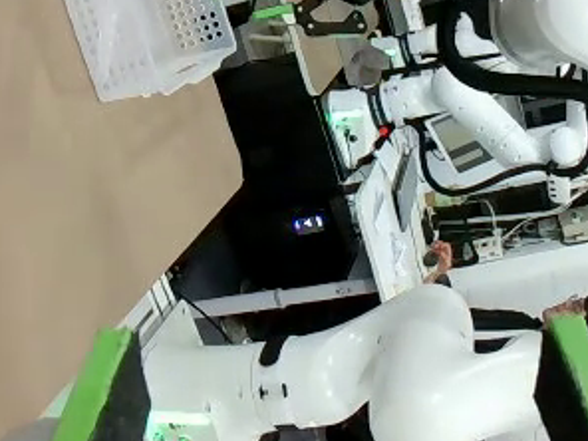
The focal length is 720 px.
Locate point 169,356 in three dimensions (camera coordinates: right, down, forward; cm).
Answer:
(-15.4, 16.9, 87.4)

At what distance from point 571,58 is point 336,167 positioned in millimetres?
1280

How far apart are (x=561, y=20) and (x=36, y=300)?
47.9cm

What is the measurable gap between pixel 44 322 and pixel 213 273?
2.06 m

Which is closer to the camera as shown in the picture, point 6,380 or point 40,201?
point 6,380

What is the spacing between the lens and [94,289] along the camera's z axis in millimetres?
604

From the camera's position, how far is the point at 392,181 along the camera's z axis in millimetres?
2175

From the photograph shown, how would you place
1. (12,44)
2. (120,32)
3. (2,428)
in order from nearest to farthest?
(2,428) < (12,44) < (120,32)

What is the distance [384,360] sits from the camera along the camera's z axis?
771 mm

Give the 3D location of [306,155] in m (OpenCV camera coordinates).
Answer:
(0.036, -0.184, 2.055)

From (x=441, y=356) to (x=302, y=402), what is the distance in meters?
0.17

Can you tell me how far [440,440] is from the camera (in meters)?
0.69

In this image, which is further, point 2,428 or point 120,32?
point 120,32

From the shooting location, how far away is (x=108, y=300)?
620mm

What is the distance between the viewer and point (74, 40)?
63.3 centimetres

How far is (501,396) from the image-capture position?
701 millimetres

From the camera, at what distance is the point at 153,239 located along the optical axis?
0.71m

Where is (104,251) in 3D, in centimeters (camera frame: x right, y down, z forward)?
(-16.9, 2.9, 62.8)

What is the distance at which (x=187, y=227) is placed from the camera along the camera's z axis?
78.1 cm

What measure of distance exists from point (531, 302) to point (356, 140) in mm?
2620

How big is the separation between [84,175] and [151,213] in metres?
0.11

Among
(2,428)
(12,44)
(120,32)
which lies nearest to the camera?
(2,428)

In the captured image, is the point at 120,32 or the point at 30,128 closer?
the point at 30,128
